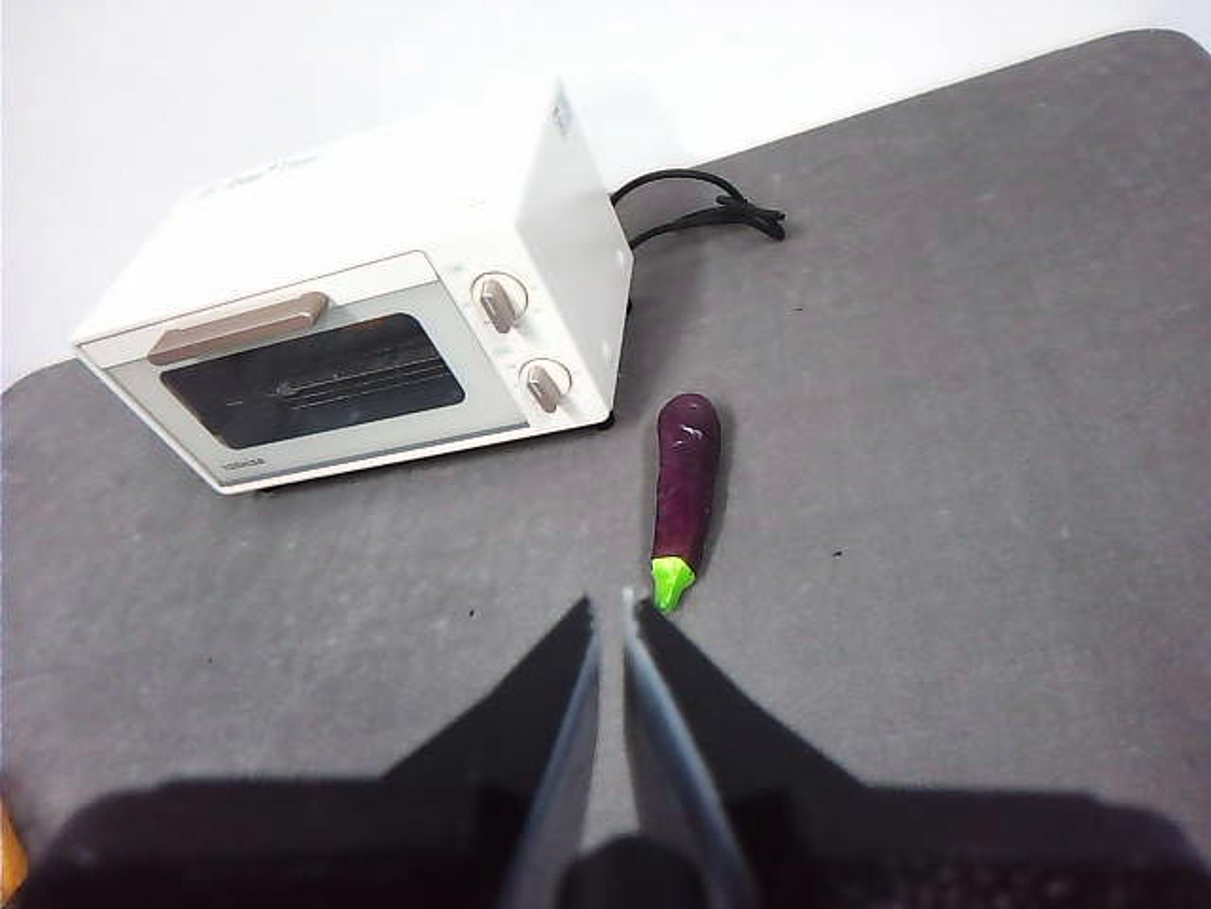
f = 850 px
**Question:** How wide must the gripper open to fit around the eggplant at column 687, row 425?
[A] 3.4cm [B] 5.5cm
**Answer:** A

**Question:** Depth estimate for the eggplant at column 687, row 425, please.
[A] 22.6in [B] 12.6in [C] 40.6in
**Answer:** A

